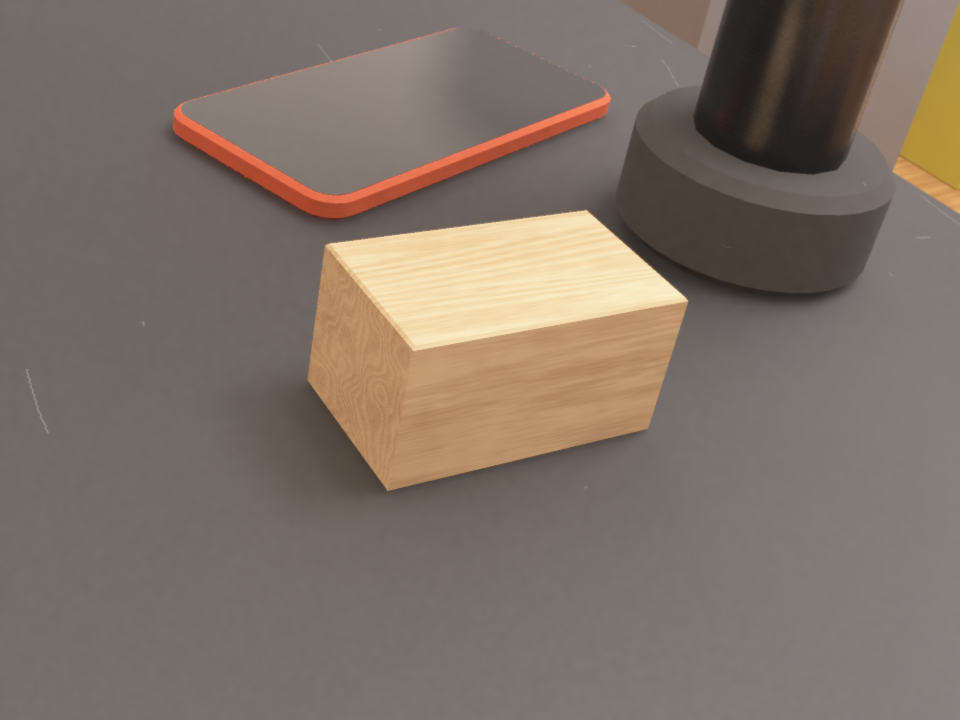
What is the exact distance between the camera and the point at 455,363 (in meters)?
0.286

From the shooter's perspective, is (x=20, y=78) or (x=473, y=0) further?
(x=473, y=0)

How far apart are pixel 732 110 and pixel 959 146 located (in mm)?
1787

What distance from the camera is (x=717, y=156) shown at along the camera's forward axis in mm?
398

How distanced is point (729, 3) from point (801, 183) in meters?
0.058

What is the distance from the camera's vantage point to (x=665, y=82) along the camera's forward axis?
537mm

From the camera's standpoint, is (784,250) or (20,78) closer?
(784,250)

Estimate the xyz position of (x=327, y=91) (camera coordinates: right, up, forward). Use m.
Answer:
(-0.052, 0.091, 0.451)

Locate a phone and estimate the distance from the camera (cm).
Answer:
(388, 119), 44.2 cm

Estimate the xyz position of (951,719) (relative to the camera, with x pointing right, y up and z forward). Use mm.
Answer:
(97, -74, 273)

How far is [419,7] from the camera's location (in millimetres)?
557

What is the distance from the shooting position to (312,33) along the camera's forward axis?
0.513 meters

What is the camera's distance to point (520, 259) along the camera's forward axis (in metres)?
0.316

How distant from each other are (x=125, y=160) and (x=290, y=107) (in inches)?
2.36

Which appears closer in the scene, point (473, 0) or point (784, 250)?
point (784, 250)

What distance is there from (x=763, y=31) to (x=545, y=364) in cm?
14.0

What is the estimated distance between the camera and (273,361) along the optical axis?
13.11 inches

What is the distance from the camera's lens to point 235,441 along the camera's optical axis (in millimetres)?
305
